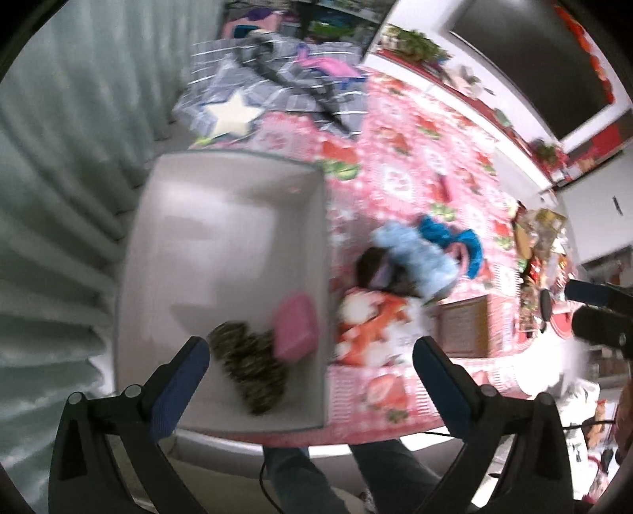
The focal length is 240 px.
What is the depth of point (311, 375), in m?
0.243
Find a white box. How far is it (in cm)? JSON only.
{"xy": [221, 221], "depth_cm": 31.2}
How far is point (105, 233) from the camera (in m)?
0.611
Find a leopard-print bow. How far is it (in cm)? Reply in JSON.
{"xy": [249, 365], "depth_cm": 24.1}
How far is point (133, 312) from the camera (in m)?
0.203
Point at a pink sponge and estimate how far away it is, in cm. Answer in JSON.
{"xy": [296, 326], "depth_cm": 23.9}
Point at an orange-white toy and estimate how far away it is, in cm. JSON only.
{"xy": [368, 324], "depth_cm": 26.8}
